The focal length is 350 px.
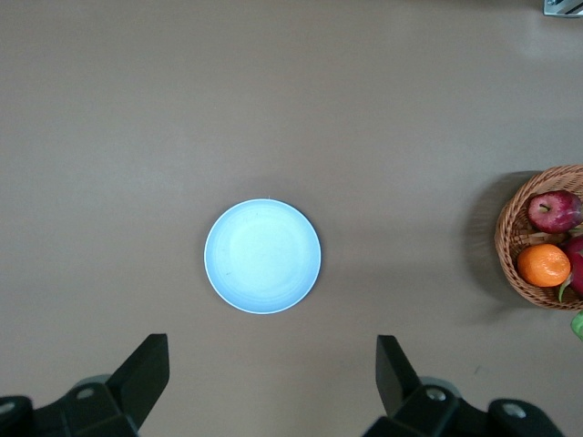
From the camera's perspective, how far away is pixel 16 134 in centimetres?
59.6

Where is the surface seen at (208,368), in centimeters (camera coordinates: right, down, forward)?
(-15.6, 26.4, 63.5)

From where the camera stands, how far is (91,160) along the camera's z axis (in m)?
0.604

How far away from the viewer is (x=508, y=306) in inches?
25.59

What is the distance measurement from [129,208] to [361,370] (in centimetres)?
50.7

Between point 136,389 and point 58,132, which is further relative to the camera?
point 58,132

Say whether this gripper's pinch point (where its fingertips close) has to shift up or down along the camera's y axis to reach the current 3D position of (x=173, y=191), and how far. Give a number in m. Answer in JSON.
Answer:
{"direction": "up", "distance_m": 0.116}

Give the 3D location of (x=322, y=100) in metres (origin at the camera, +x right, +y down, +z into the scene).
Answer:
(0.048, -0.213, 0.614)

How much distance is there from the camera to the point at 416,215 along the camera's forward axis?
634 mm

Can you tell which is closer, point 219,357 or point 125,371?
point 125,371

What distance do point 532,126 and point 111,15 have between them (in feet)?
2.495

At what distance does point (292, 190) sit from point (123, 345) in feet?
1.343

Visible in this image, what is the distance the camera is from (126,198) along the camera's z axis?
2.003 ft

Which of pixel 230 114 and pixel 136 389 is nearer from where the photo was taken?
pixel 136 389

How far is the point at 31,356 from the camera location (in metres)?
0.620

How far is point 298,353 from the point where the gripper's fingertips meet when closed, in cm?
50.8

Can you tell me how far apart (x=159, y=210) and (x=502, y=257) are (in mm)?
586

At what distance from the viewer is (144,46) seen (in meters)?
0.596

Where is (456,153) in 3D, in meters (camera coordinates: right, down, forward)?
(0.291, -0.124, 0.630)

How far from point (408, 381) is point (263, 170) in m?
0.530

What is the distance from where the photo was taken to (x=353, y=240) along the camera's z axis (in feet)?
2.073

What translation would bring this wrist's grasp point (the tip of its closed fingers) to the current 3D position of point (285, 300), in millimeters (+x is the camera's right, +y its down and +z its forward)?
(-5, 74, 451)

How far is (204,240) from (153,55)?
1.076 feet

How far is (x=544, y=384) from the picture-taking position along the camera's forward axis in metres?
0.660

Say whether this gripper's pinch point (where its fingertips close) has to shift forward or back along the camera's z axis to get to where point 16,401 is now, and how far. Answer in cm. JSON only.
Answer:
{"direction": "back", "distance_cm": 6.4}
